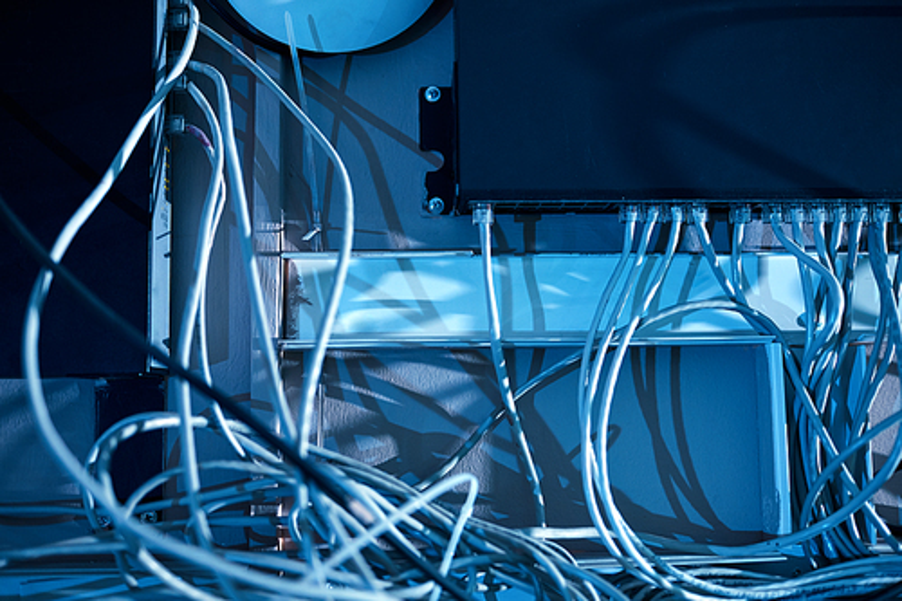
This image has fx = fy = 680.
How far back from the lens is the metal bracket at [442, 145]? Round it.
About 50 cm

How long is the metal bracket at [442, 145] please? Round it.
About 9 cm

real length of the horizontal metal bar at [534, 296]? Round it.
About 44 cm

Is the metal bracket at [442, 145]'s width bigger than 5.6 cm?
No

